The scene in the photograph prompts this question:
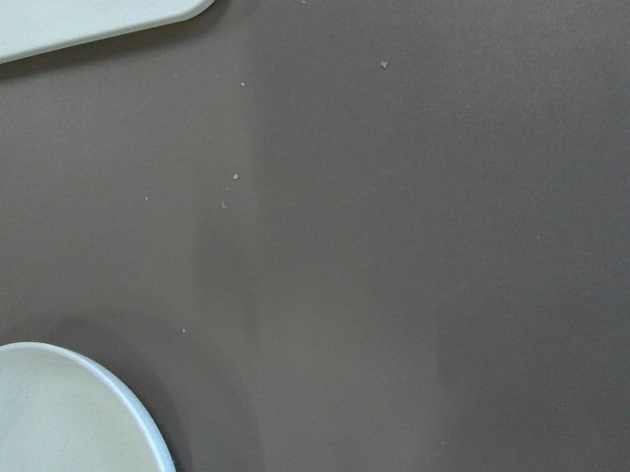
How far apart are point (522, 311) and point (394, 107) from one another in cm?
11.4

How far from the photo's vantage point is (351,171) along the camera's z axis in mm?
232

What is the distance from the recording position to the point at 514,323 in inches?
8.07

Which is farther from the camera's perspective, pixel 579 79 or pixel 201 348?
pixel 201 348

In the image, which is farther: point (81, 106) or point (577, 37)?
point (81, 106)

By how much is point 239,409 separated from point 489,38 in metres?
0.227

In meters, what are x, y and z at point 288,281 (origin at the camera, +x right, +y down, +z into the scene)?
(-0.014, 0.025, 0.241)

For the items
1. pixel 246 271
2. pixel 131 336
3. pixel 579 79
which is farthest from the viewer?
pixel 131 336

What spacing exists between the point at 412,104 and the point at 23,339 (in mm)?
287

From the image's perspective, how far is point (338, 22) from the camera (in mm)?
238

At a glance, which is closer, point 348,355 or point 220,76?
point 348,355

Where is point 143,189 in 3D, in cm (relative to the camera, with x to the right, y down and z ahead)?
(-10.4, -2.7, 27.4)

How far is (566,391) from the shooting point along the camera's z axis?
197mm

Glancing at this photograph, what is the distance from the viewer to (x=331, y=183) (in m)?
0.235

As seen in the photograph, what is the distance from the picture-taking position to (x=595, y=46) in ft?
0.653

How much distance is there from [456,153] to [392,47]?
0.064 metres

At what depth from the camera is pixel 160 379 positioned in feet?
0.868

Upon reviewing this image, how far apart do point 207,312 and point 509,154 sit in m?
0.177

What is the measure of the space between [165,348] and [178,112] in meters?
0.138

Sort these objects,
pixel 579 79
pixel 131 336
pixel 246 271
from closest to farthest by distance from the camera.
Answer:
pixel 579 79 → pixel 246 271 → pixel 131 336

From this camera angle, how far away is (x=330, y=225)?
235 millimetres

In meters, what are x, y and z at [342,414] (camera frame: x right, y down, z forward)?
(0.013, 0.091, 0.229)

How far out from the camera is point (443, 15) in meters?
0.221
